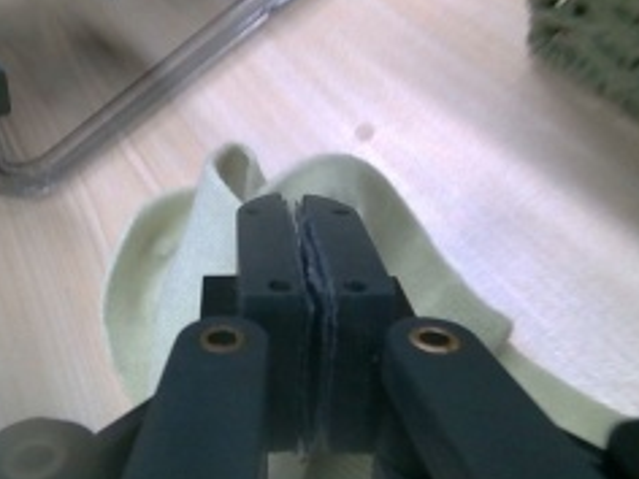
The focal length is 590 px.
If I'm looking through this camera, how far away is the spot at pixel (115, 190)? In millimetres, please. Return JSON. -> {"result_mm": 207}
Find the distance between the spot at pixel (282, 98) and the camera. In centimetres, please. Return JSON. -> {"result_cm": 20.2}
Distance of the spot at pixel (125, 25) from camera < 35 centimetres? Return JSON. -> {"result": true}
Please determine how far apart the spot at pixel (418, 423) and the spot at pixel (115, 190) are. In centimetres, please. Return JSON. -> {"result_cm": 17.0}
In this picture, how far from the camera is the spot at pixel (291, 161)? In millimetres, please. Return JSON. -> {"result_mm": 189}
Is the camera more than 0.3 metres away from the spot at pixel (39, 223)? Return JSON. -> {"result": false}
